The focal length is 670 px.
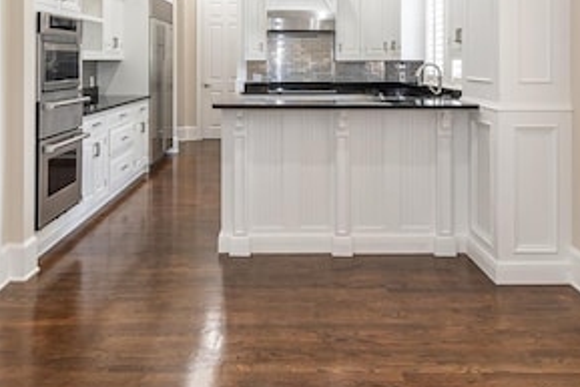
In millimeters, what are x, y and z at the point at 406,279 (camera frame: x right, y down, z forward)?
(668, 482, 3891)

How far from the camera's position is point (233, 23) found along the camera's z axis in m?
9.94

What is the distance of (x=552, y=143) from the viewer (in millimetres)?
3688

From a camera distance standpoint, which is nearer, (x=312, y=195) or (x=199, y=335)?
(x=199, y=335)

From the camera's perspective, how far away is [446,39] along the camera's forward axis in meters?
6.17

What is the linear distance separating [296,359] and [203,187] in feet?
13.5

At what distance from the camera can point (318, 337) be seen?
303 cm

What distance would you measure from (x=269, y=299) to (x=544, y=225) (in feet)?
5.22

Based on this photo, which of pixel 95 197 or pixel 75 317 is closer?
pixel 75 317

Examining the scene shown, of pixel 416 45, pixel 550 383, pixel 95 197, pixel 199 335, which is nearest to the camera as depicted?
pixel 550 383

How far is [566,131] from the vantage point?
366 cm

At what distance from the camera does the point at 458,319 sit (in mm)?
3244

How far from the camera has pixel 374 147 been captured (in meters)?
4.35

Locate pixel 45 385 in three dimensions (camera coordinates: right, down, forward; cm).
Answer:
(-91, 70, 260)

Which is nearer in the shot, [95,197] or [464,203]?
[464,203]

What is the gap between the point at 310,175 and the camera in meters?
4.39

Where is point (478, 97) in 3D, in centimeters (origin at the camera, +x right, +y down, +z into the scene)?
(117, -60, 408)

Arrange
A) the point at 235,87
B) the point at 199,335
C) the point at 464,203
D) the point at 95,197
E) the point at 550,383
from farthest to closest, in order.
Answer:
the point at 235,87, the point at 95,197, the point at 464,203, the point at 199,335, the point at 550,383

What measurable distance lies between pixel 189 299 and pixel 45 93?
167cm

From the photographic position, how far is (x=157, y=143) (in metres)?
8.03

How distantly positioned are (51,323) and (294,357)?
121 cm

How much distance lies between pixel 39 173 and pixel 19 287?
0.73 m

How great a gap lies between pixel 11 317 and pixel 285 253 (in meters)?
1.73
